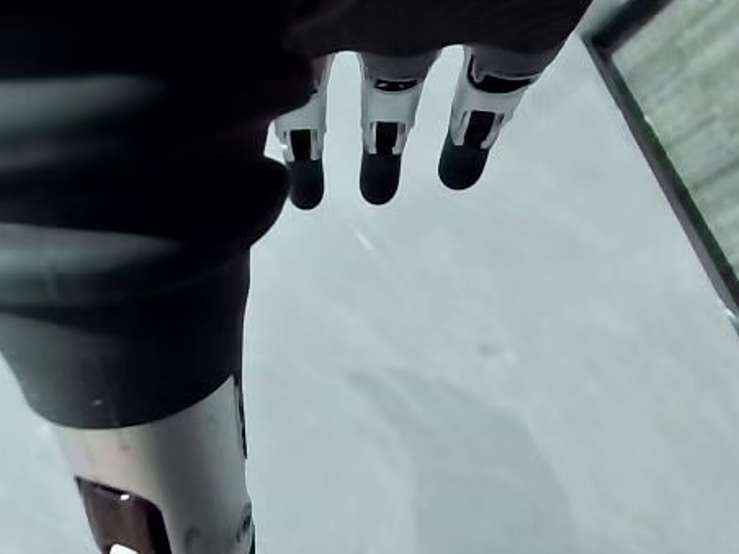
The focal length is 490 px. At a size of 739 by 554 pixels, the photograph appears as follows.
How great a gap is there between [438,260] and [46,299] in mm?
376

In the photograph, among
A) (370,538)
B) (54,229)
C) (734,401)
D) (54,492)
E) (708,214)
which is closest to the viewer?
(54,229)

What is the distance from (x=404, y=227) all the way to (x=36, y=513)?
0.313 metres

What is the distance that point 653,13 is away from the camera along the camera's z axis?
80.8cm

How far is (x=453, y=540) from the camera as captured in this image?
278 mm

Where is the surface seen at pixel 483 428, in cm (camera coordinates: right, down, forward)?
(7.5, 10.2, 33.8)

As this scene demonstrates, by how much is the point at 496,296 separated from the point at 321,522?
0.834 ft

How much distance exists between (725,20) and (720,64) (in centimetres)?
6.1

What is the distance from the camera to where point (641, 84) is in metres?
0.811

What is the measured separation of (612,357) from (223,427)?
481 mm

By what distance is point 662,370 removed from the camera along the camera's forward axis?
522mm

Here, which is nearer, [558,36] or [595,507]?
[558,36]

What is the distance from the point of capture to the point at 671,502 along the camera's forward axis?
0.412 m

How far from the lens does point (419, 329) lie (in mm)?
354

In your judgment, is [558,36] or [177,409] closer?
[177,409]

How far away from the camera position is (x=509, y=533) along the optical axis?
0.997 feet

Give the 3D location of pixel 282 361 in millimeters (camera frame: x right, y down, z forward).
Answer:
(-50, 48, 274)

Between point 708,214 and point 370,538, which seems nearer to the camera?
point 370,538

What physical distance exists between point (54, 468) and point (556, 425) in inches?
13.15

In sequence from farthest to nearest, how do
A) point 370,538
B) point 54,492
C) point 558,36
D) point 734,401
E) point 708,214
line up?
point 708,214, point 734,401, point 370,538, point 54,492, point 558,36

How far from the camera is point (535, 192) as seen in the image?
58.2 cm

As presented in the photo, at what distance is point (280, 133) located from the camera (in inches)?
5.78

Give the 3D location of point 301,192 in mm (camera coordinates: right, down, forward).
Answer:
(-23, -29, 166)
